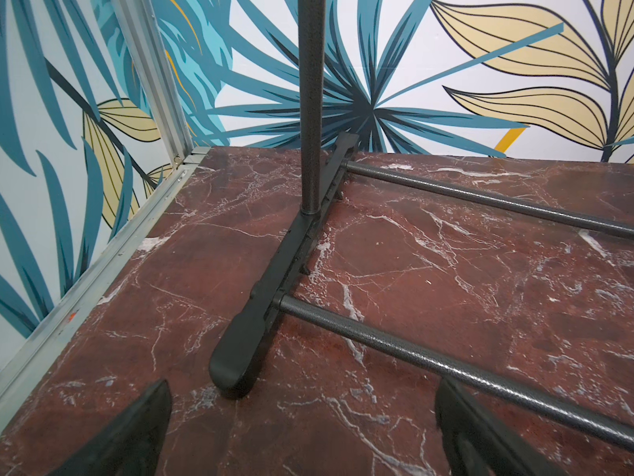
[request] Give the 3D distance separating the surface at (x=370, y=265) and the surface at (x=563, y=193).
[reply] 27.8 cm
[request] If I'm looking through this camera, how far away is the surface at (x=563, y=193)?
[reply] The camera is 34.5 cm from the surface at (x=563, y=193).
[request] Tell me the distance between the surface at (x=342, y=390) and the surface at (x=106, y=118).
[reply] I'd say 39.1 cm.
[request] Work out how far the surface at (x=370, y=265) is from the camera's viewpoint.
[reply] The camera is 25.8 cm from the surface at (x=370, y=265).
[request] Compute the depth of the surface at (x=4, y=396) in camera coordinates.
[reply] Somewhere near 18.3 cm.
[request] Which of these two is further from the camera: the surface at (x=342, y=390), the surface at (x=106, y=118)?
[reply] The surface at (x=106, y=118) is further away.
